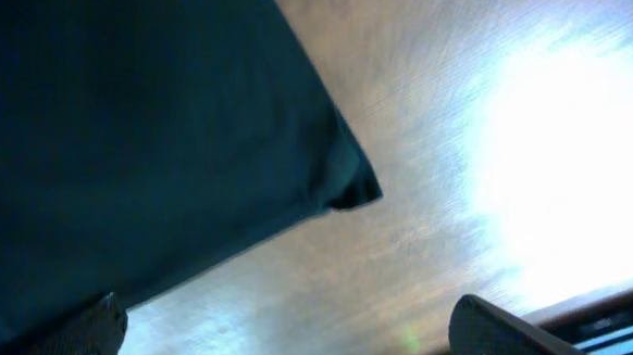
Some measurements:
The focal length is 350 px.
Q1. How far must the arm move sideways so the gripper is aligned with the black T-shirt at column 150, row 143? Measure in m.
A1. Something like 0.101 metres left.

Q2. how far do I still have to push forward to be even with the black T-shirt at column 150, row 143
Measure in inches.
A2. Still 6.9 inches.

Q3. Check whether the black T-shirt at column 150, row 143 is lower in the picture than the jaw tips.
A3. No.

